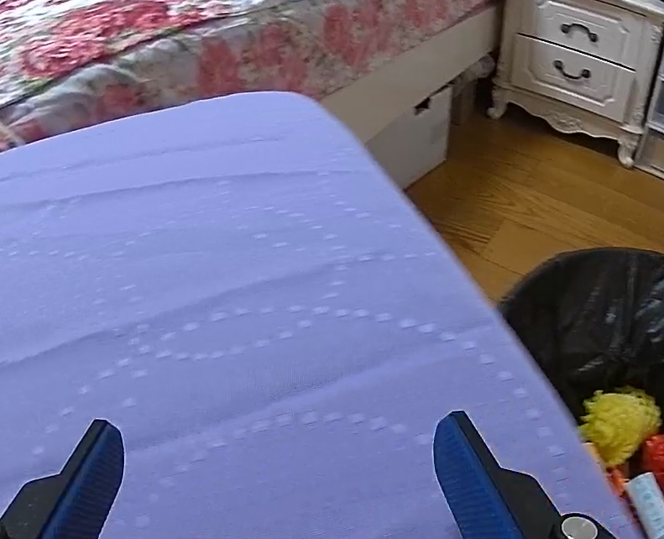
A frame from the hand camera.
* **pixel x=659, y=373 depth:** 32cm.
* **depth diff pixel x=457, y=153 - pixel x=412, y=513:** 142cm.
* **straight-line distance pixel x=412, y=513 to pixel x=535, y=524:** 6cm.
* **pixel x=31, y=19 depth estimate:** 59cm.
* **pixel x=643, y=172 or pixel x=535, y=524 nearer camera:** Pixel x=535, y=524.
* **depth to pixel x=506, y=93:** 166cm.
